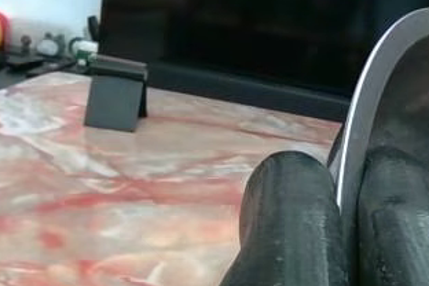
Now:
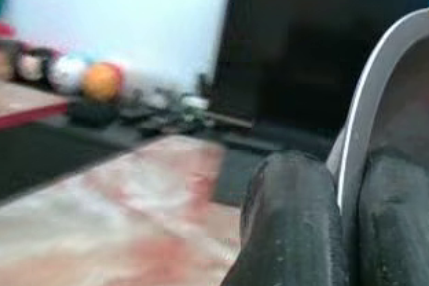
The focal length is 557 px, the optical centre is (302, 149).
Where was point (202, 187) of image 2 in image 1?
[79, 114]
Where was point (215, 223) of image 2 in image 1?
[88, 143]
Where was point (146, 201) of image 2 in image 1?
[18, 128]
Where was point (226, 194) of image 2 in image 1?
[100, 118]
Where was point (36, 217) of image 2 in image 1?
out of view
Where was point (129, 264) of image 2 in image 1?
out of view
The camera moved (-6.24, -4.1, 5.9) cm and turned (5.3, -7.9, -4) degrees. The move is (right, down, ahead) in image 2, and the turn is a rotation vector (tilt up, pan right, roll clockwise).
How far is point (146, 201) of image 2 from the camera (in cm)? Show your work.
Same point in image 1: (18, 128)
Lens distortion: small
With the camera's turn undone = (18, 128) rotated by (-5.3, 7.9, 4) degrees = (109, 163)
Parallax in y = 163 - 201 = -38 px
Pixels from centre = 163 - 149 = 14 px
Depth = (focal length · move down - pixels from centre · move ahead) / parallax = (557 · (-4.1) - 14 · 5.9) / (-38) = (-2283.7 - 82.6) / (-38) = -2366.3 / (-38) = 62.3 cm
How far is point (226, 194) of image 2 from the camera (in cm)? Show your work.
Same point in image 1: (100, 118)
Lens distortion: small
With the camera's turn undone = (100, 118) rotated by (-5.3, 7.9, 4) degrees = (184, 159)
Parallax in x = 184 - 226 = -42 px
Pixels from centre = 184 - 302 = -118 px
Depth = (focal length · move right - pixels from centre · move ahead) / parallax = (557 · (-6.24) - (-118) · 5.9) / (-42) = (-3475.68 - (-696.2)) / (-42) = -2779.48 / (-42) = 66.2 cm
